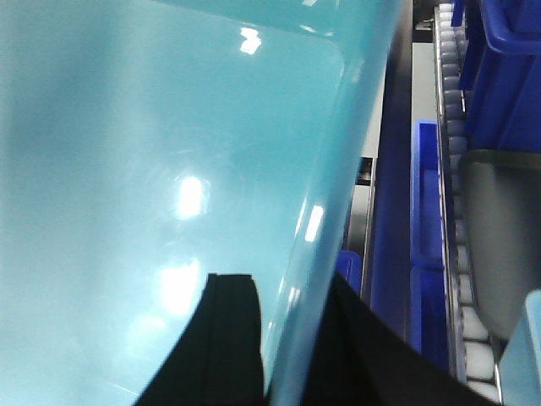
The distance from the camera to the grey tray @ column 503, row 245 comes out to 43 cm.
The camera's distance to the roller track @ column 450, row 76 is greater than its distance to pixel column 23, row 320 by 44 cm.
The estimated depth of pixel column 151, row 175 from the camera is 20 cm.
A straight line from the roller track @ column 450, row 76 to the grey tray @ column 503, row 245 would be 31 cm long.
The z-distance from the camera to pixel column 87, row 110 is 21 cm.
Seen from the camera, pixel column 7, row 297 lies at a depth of 20 cm.
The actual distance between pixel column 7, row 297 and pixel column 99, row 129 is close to 9 cm.
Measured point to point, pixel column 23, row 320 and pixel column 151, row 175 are 9 cm apart.
